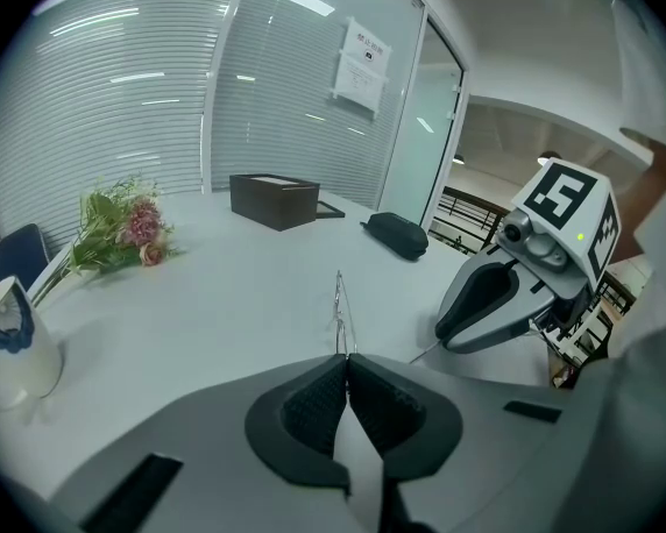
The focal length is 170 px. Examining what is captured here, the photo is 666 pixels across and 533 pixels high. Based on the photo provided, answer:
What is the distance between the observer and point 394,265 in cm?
30.8

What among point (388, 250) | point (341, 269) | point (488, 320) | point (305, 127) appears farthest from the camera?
point (305, 127)

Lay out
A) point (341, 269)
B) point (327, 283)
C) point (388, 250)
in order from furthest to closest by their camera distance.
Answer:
point (388, 250) → point (341, 269) → point (327, 283)

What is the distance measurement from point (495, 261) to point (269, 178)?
0.533m

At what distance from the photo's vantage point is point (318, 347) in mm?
156

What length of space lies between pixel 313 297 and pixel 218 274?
0.137m

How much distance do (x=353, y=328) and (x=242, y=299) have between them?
0.425 ft

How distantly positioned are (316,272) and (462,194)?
2685 millimetres

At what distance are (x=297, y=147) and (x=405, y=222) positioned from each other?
2.311 ft

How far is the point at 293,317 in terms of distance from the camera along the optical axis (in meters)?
0.183

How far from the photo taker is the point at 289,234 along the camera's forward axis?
0.356m

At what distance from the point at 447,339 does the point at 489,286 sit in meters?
0.075

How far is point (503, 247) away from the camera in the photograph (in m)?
0.129

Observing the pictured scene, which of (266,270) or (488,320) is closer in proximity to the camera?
(488,320)

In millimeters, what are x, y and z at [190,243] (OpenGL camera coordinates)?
(-260, 42, -273)

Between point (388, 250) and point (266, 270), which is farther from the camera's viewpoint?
point (388, 250)

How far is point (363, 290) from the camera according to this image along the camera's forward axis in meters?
0.237

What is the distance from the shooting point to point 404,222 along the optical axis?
0.341m

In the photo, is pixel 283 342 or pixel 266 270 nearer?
pixel 283 342

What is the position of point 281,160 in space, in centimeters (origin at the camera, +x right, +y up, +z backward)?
(-24.4, 49.3, -73.2)

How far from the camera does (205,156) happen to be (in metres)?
0.528

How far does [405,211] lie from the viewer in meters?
1.639

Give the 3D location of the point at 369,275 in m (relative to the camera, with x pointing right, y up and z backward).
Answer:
(0.058, -0.014, -0.272)
